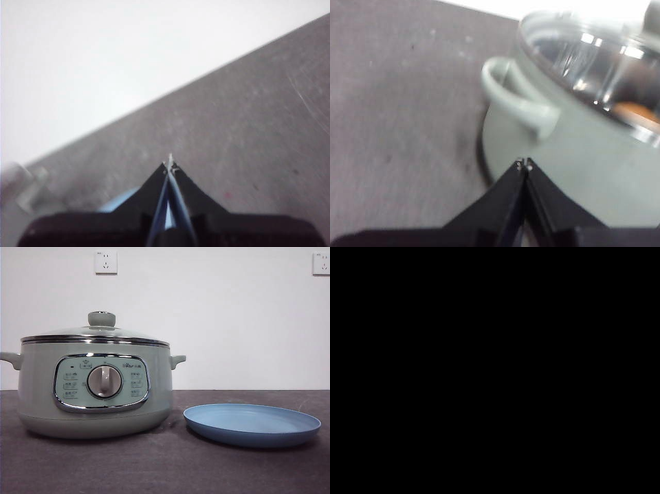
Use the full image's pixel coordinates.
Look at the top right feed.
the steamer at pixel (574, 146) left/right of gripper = Right
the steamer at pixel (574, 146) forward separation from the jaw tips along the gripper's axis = 8.2 cm
